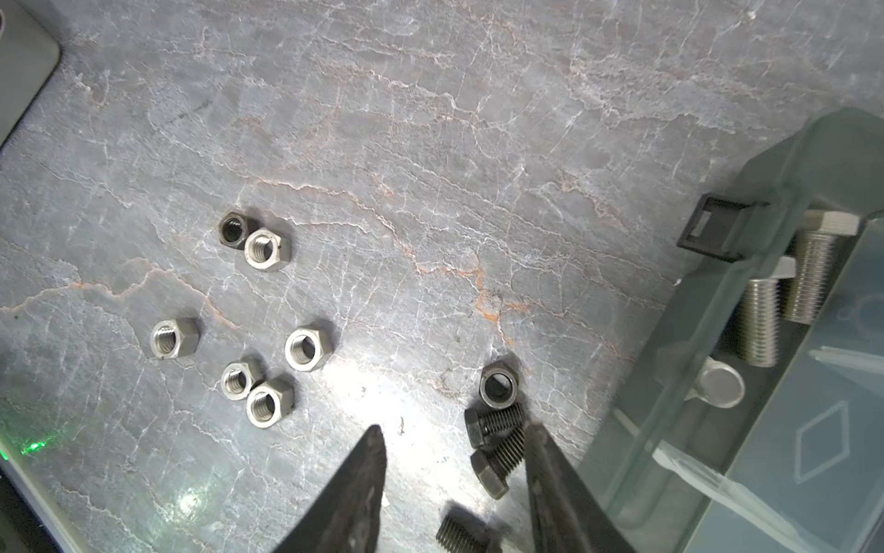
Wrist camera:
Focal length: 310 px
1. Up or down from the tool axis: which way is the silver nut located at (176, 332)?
down
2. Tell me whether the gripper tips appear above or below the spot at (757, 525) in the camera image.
above
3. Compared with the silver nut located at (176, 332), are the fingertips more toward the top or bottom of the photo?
bottom
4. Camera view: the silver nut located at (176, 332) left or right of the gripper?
left
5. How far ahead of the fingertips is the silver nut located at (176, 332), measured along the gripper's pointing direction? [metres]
0.099 m
